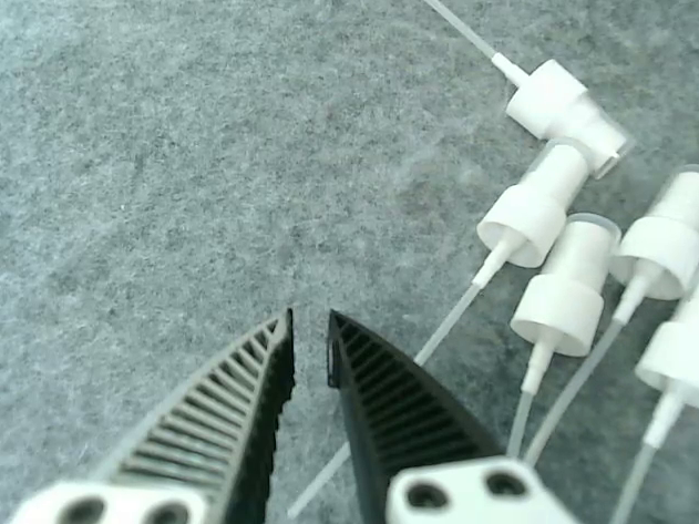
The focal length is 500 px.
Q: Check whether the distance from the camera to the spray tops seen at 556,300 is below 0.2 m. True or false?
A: true
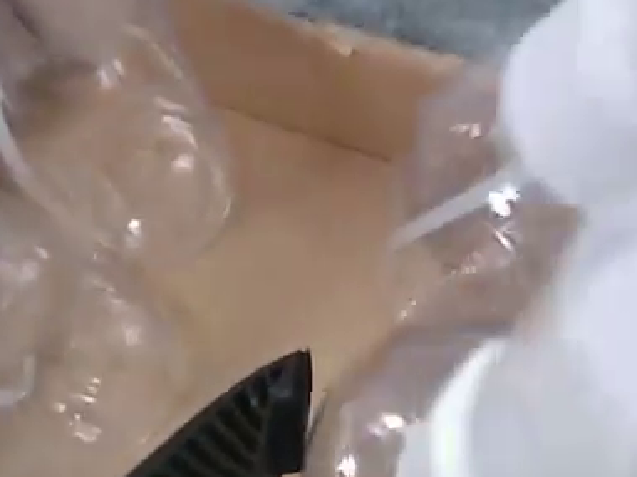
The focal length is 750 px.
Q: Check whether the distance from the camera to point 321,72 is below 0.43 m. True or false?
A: true
